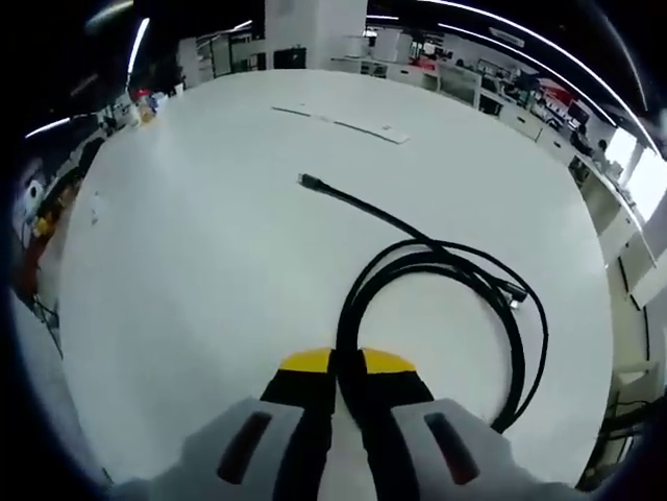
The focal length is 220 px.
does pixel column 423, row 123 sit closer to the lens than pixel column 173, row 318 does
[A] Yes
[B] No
B
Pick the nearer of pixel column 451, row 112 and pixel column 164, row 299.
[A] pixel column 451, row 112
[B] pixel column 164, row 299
B
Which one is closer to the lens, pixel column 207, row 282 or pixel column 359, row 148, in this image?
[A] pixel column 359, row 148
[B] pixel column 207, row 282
B
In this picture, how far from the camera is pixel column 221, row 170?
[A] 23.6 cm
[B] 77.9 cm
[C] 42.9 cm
A
